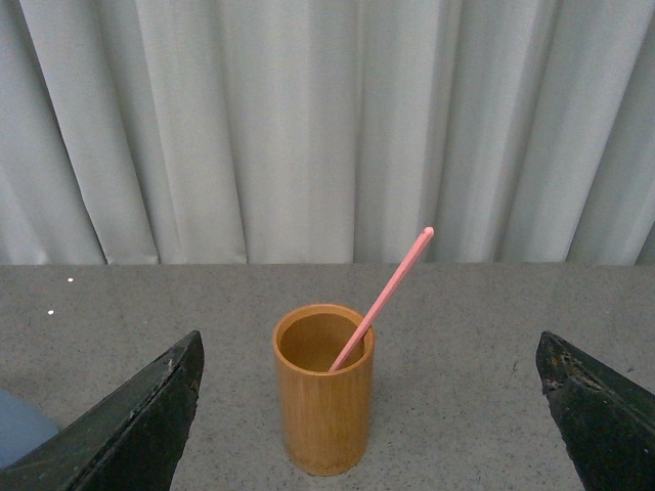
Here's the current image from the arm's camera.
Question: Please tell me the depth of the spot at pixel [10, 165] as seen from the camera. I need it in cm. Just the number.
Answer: 55.8

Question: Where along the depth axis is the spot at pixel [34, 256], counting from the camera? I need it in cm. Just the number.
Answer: 64.3

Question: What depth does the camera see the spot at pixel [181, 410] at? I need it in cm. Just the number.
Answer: 8.7

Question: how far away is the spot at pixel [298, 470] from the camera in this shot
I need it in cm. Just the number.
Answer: 35.7

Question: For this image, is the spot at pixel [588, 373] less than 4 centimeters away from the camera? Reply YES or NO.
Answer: NO

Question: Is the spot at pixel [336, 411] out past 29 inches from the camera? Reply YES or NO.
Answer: NO

